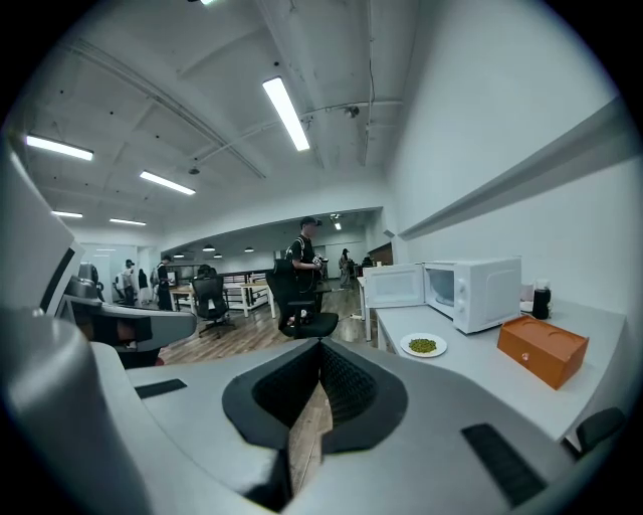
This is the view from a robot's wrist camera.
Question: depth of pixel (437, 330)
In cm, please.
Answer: Maybe 49.7cm.

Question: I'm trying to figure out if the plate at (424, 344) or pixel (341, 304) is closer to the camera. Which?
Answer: That's the plate at (424, 344).

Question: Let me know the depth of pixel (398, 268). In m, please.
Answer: Pixel (398, 268) sits about 0.843m away.

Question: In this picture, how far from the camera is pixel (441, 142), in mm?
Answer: The depth is 1016mm.

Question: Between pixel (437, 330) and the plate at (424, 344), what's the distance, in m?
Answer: It's about 0.148m.

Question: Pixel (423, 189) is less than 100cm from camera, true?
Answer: nope

